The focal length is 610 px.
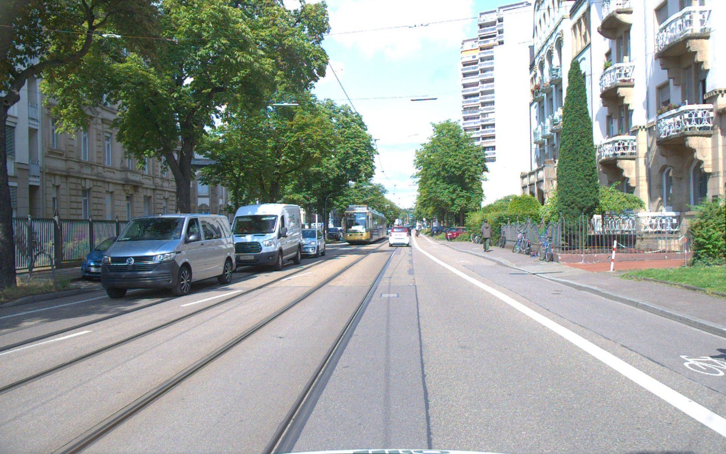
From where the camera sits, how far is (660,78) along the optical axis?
1111 inches

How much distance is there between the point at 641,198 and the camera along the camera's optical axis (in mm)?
24914

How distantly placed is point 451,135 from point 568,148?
51.2m

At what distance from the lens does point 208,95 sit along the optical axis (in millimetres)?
24328

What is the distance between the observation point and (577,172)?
2370cm

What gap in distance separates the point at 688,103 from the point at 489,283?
14.6 meters

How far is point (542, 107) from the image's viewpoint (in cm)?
5173

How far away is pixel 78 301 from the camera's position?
588 inches

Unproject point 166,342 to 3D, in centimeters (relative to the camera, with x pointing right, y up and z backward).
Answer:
(-276, -154, -831)

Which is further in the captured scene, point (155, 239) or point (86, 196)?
point (86, 196)

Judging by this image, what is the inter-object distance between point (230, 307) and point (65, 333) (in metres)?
3.35

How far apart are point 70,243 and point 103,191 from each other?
15.6 metres

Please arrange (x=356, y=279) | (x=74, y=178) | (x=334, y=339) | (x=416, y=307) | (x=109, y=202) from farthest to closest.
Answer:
(x=109, y=202), (x=74, y=178), (x=356, y=279), (x=416, y=307), (x=334, y=339)

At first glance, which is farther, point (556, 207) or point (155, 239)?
point (556, 207)

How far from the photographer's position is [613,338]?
8.38 meters

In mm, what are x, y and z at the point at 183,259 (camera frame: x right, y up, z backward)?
(-4429, -821, -14618)

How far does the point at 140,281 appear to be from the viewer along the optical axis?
45.7ft

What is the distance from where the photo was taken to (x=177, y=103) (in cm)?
2493

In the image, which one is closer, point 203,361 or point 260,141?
point 203,361

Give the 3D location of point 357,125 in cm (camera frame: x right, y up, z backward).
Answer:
(-144, 1203, -7884)

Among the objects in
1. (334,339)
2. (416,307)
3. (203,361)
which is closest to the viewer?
(203,361)

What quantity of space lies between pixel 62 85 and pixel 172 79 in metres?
6.47

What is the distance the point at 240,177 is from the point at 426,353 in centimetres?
3119
